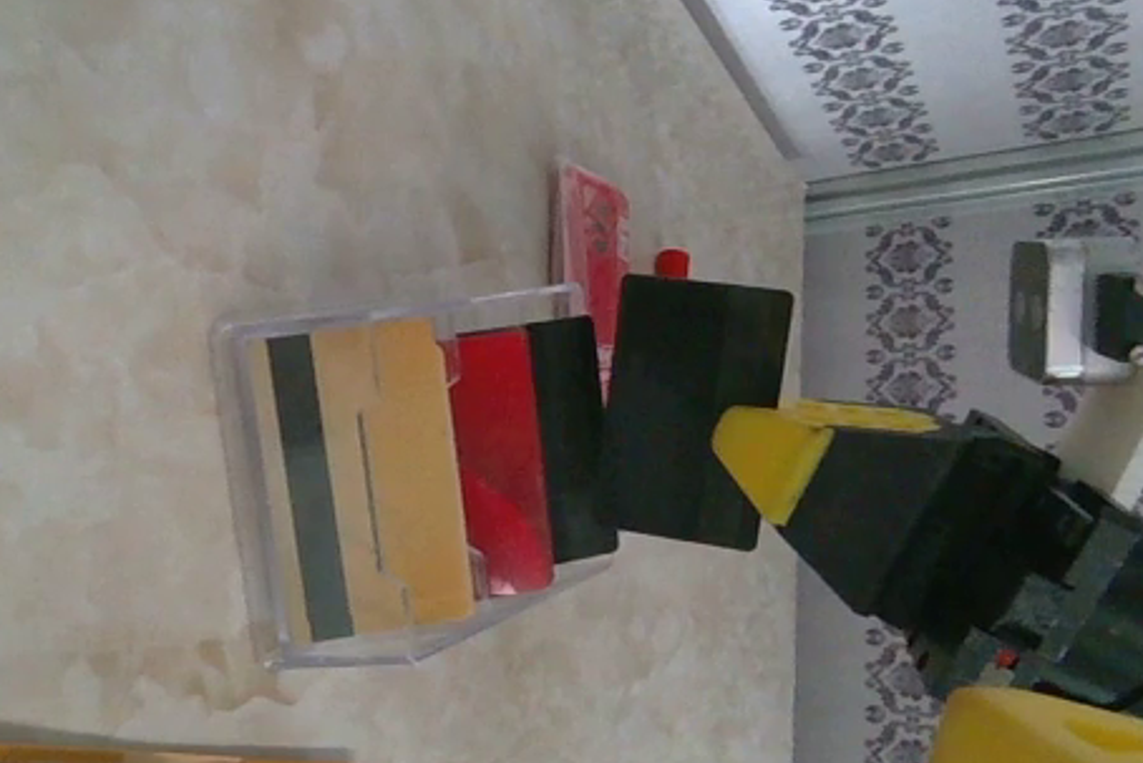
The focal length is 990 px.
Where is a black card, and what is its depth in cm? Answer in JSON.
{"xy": [698, 414], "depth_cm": 31.7}
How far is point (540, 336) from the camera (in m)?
0.331
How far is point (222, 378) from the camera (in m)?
0.292
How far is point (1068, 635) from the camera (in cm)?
24.9
